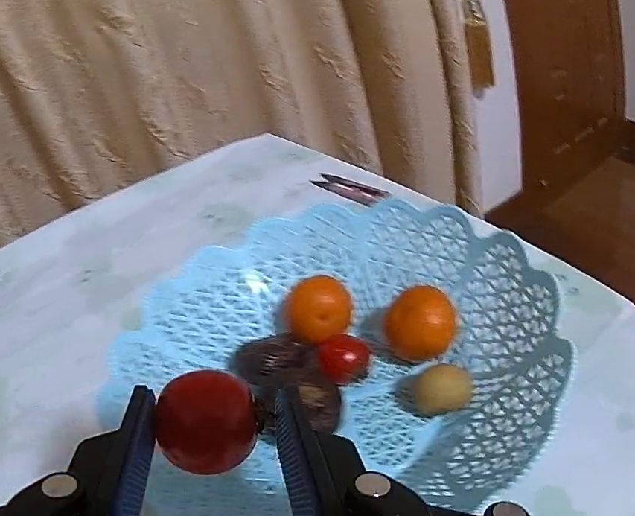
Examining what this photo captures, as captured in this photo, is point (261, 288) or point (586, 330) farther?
point (261, 288)

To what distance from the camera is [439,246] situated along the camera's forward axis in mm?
258

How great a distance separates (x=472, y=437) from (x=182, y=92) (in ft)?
2.483

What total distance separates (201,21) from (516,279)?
73.2 cm

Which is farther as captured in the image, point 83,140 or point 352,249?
point 83,140

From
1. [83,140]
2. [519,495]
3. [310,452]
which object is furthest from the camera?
[83,140]

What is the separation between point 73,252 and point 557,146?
170.2 cm

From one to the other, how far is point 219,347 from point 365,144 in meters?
0.727

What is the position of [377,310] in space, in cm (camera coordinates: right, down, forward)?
(3.6, 3.0, 26.9)

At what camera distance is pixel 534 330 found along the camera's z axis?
0.190 metres

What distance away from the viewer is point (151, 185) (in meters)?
0.522

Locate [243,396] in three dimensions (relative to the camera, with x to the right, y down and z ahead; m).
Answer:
(-0.019, 0.037, 0.117)

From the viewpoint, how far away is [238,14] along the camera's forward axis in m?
0.707

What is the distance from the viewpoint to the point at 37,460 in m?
0.219

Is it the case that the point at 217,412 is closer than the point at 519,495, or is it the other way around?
the point at 217,412

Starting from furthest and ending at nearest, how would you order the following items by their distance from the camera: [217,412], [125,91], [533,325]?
1. [125,91]
2. [533,325]
3. [217,412]

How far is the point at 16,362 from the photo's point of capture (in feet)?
0.995

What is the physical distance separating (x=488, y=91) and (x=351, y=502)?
137.4cm

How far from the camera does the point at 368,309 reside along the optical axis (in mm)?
271

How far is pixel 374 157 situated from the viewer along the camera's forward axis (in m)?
0.929

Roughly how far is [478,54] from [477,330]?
44.30 inches

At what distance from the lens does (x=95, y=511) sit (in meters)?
0.065

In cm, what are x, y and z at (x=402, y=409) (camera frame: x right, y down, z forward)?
(4.4, 7.2, 21.4)
